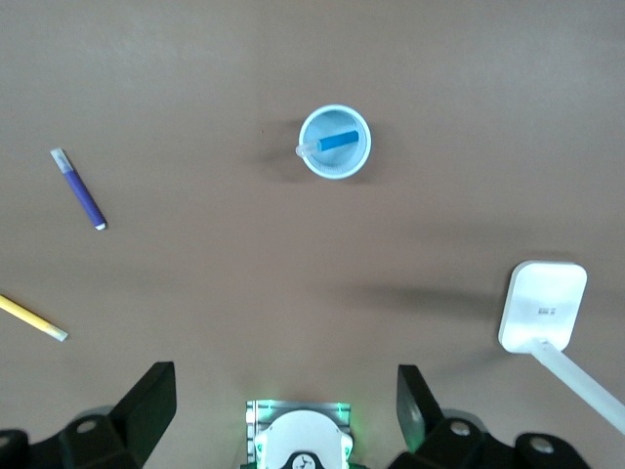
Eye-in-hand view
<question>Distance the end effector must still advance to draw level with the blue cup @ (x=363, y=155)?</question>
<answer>The fingertips would draw level with the blue cup @ (x=363, y=155) after a forward move of 33.3 centimeters.</answer>
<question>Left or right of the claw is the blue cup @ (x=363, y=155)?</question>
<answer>Horizontally, the blue cup @ (x=363, y=155) is offset from the gripper to the right.</answer>
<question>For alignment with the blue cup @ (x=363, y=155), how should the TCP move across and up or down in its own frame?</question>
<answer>In the gripper's frame, pointing the fingers straight at the blue cup @ (x=363, y=155) calls for a shift of 7.6 centimeters to the right and 12.4 centimeters up.</answer>
